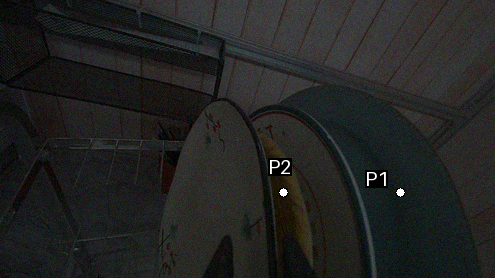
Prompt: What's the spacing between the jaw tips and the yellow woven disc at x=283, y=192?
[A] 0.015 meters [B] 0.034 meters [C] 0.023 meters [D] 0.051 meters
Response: [B]

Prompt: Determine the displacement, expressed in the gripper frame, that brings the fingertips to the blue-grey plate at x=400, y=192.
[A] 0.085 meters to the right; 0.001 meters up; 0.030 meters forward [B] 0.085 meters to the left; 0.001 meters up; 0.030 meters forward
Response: [A]

